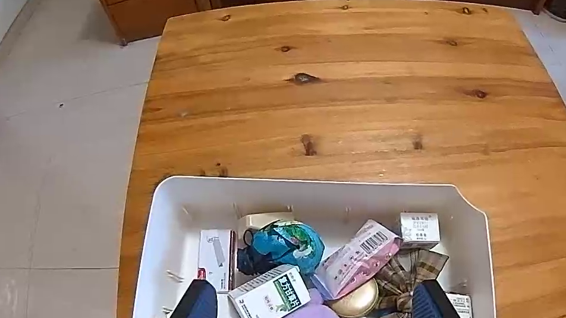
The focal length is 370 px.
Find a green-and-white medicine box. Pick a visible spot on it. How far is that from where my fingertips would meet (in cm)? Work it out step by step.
Where the fingertips would meet: at (311, 288), depth: about 13.1 cm
Green-and-white medicine box: at (272, 298), depth: about 29.0 cm
Forward = object depth - fingertip depth = 29.0 - 13.1 = 15.9 cm
Right of the fingertips: about -3.2 cm
Down from the fingertips: about 5.1 cm
Straight-line distance = sqrt(forward^2 + right^2 + down^2) = sqrt(15.9^2 + (-3.2)^2 + 5.1^2) = 17.0 cm
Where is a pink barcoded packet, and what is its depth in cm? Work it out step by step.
Pixel: (358, 256)
Edges: (324, 290), (390, 230)
Size in pixels = sqrt((390 - 324)^2 + (290 - 230)^2) = 89 px
Physical size: about 8.2 cm
Distance = focal length * physical size / size in pixels = 370 * 8.2 / 89 = 34.1 cm
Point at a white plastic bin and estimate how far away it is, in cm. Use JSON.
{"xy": [167, 247], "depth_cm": 33.0}
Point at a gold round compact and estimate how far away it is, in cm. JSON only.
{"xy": [354, 301], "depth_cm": 32.5}
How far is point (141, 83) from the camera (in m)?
1.295
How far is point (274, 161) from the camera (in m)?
0.415
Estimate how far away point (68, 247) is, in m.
1.019
